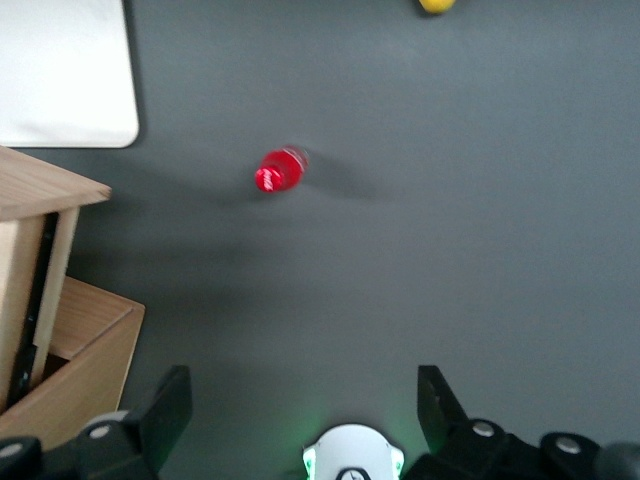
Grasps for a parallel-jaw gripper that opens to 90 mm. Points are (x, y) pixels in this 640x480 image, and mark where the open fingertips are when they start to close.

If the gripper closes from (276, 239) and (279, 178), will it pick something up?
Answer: No

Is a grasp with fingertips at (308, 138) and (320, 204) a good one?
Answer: No

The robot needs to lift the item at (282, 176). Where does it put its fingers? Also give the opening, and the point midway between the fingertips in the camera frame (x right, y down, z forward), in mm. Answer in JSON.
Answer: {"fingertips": [[271, 205], [282, 147]], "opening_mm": 67, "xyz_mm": [-54, -71, 433]}

